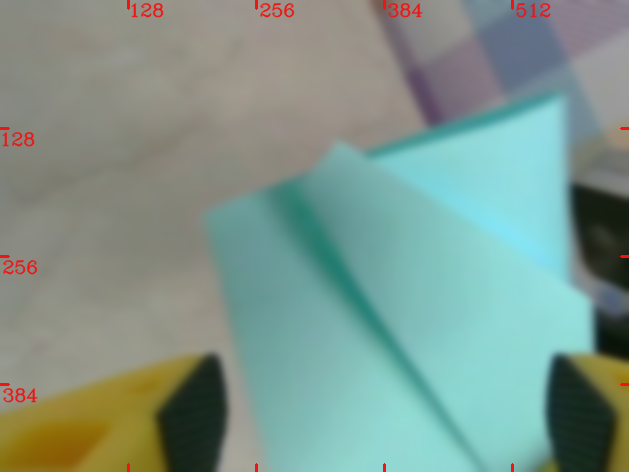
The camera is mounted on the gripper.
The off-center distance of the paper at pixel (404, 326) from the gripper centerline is 0.2 inches to the right.
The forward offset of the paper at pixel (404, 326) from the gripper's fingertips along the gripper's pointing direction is 1.4 inches.
